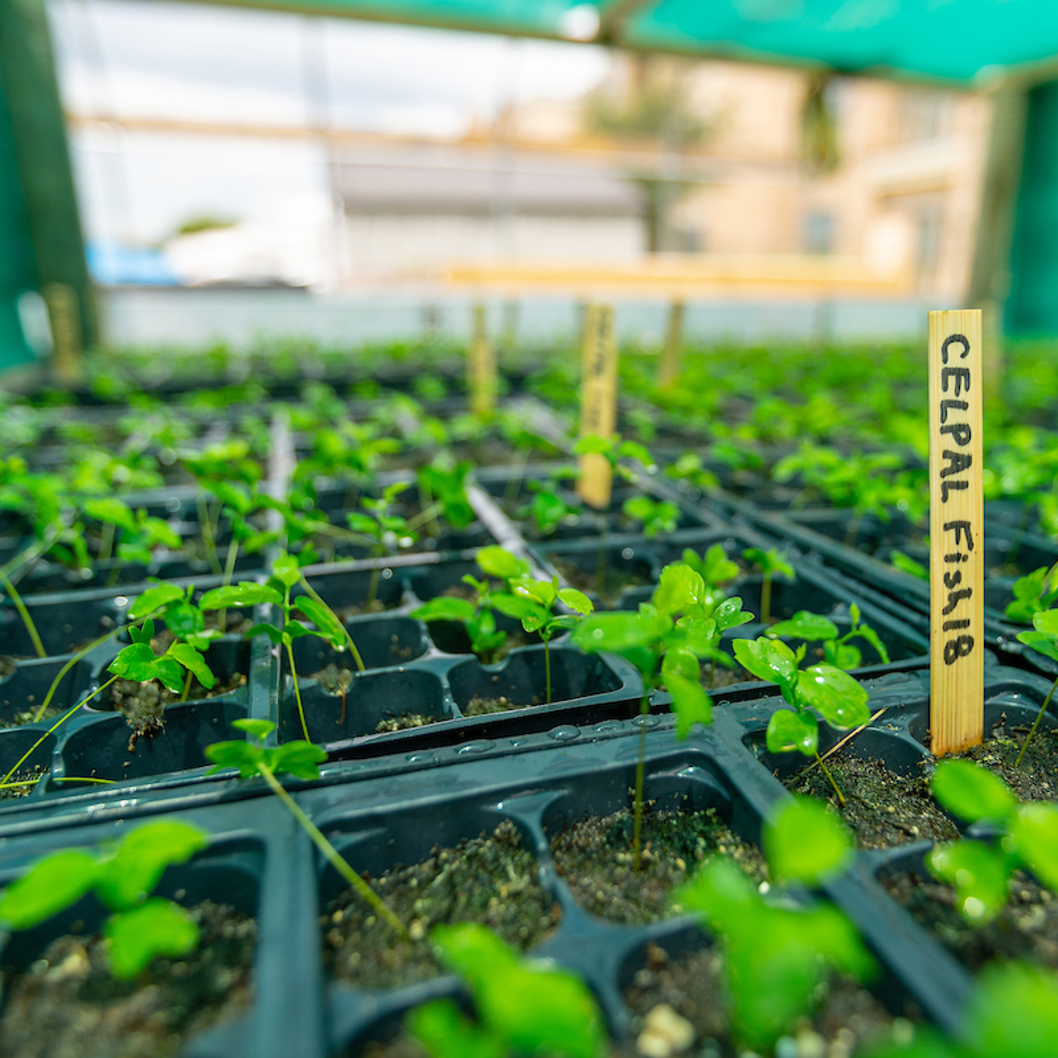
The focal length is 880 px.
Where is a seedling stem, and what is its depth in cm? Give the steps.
Location: (331, 851)
Edges: (257, 766), (405, 935)
Size in pixels = √((405 - 257)² + (935 - 766)²) = 225 px
Real size ≈ 5.1 cm
Depth = focal length × real size / size in pixels = 880 × 5.1 / 225 = 19.9 cm
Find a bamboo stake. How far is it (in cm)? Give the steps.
Location: (956, 528)
Edges: (956, 750), (960, 310)
Size in pixels = √((960 - 956)² + (750 - 310)²) = 440 px
Real size ≈ 12.1 cm
Depth = focal length × real size / size in pixels = 880 × 12.1 / 440 = 24.2 cm
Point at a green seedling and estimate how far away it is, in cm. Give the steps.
Location: (665, 653)
Edges: (636, 868), (679, 564)
Size in pixels = √((679 - 636)² + (868 - 564)²) = 307 px
Real size ≈ 7.2 cm
Depth = focal length × real size / size in pixels = 880 × 7.2 / 307 = 20.6 cm
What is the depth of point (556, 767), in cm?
23.1
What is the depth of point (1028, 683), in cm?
27.1
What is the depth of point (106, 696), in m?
0.299
